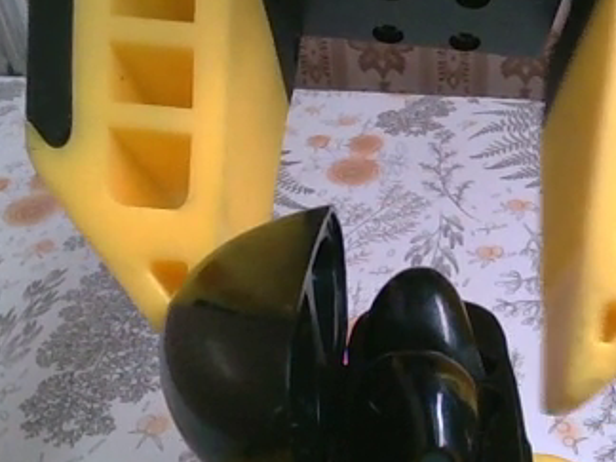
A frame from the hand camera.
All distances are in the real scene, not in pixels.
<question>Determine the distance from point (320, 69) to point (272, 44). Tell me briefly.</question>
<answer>Estimated: 25.2 in.</answer>
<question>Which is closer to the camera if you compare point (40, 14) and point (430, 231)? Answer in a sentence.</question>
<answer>Point (40, 14) is in front.</answer>
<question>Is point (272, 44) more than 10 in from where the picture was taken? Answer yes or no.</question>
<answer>no</answer>
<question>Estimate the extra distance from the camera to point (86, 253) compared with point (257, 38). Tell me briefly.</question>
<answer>About 16.3 in.</answer>
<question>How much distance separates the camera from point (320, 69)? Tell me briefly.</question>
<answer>Approximately 29.6 in.</answer>
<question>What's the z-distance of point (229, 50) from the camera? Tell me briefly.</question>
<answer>Roughly 3.9 in from the viewpoint.</answer>
